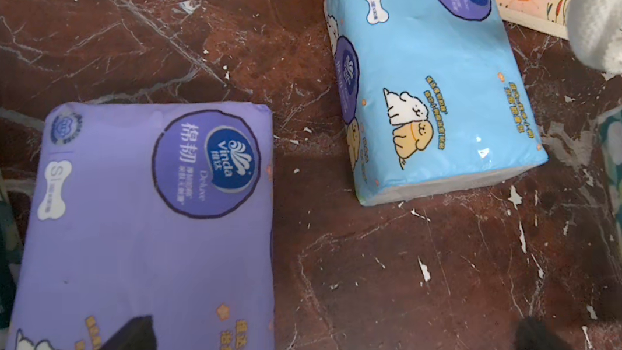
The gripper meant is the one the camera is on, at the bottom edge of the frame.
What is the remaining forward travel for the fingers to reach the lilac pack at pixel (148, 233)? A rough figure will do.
2 in.

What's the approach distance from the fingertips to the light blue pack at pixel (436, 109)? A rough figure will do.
5 in.

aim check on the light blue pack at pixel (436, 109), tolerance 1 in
No.

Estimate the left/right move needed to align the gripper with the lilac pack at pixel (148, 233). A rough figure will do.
3 in left.

